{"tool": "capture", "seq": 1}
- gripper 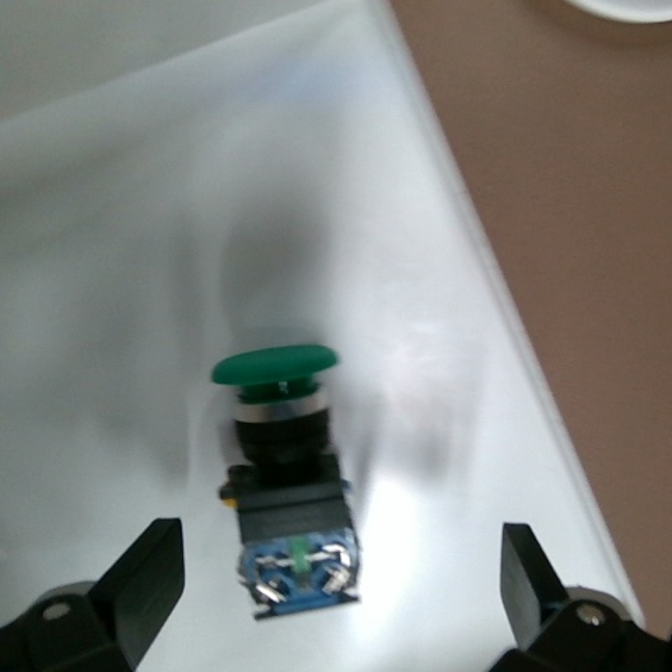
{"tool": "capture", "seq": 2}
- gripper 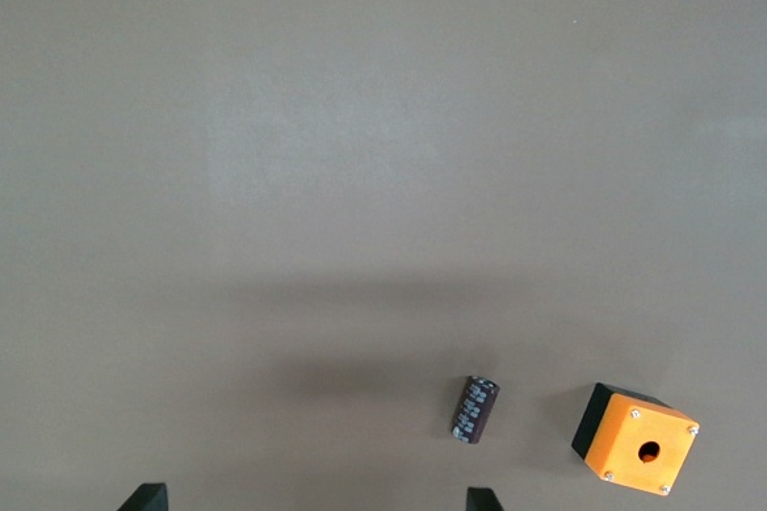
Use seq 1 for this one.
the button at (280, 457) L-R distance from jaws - 22 millimetres to the left
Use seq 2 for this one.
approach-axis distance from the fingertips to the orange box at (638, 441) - 291 millimetres
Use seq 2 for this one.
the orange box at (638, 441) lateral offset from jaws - 275 millimetres to the right
